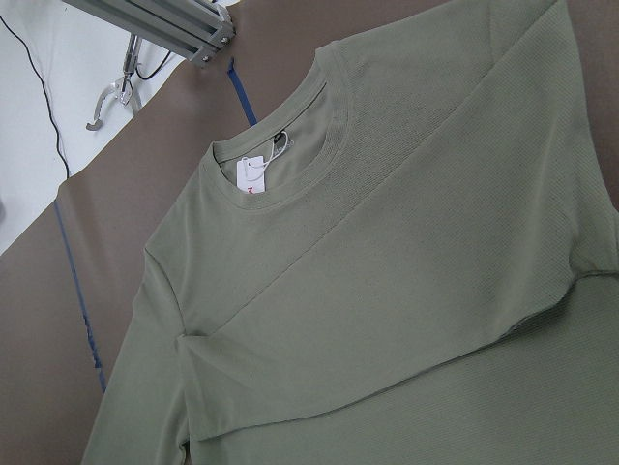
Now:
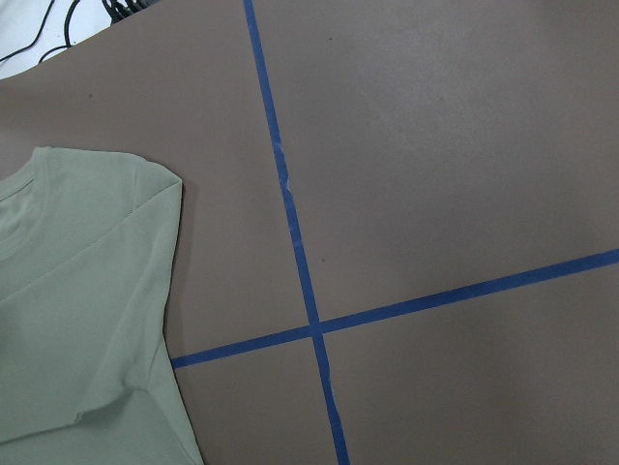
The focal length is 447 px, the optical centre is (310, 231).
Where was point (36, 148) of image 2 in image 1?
[317, 50]
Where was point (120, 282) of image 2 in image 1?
[505, 154]
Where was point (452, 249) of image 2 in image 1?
out of view
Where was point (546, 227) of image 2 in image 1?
out of view
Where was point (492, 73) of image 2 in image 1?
out of view
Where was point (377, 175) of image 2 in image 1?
out of view
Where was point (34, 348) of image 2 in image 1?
[396, 270]
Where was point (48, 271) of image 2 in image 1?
[385, 177]
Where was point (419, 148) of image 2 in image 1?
out of view
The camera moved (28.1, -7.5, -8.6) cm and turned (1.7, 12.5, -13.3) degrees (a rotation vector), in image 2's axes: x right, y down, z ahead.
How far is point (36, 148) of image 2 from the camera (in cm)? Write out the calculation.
In image 1: (317, 50)
Lens distortion: small
Corrected for the turn = (317, 50) rotated by (-1.7, -12.5, 13.3) degrees = (260, 59)
Parallax in x = 260 - 36 = 224 px
Pixels from centre = 260 - 310 = -50 px
Depth = (focal length · move right - pixels from centre · move ahead) / parallax = (447 · 28.1 - (-50) · (-8.6)) / 224 = (12560.7 - 430) / 224 = 12130.7 / 224 = 54.2 cm
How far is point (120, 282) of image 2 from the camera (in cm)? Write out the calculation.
In image 1: (505, 154)
Lens distortion: small
Corrected for the turn = (505, 154) rotated by (-1.7, -12.5, 13.3) degrees = (408, 205)
Parallax in x = 408 - 120 = 288 px
Pixels from centre = 408 - 310 = 98 px
Depth = (focal length · move right - pixels from centre · move ahead) / parallax = (447 · 28.1 - 98 · (-8.6)) / 288 = (12560.7 - (-842.8)) / 288 = 13403.5 / 288 = 46.5 cm
